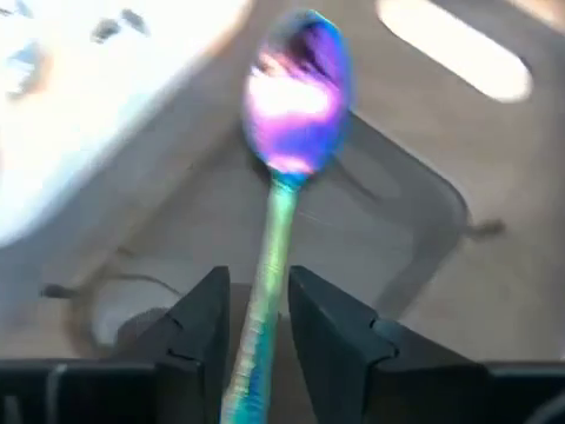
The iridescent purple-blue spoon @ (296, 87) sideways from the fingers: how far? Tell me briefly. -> Probably 18mm to the right.
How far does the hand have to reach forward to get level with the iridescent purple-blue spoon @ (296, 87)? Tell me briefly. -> Something like 74mm.
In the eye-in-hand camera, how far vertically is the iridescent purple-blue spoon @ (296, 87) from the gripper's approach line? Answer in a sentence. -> Move 49mm up.
